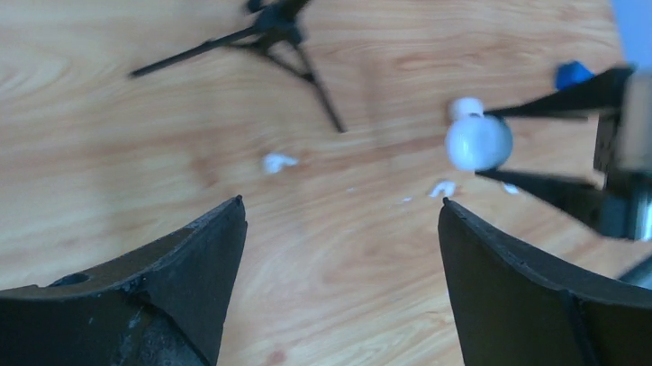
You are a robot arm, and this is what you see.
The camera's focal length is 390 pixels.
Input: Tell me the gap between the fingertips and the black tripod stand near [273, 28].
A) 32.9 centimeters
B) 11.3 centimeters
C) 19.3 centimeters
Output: C
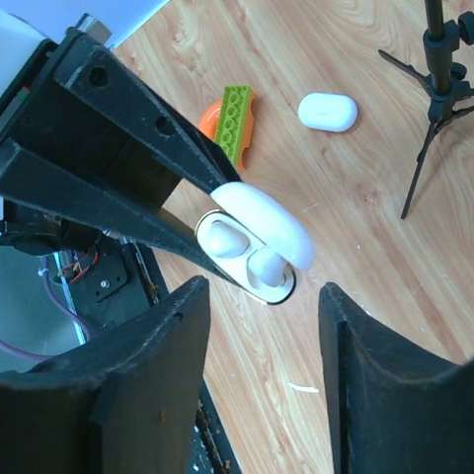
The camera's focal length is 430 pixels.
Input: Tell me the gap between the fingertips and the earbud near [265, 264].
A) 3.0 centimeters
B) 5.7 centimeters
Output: A
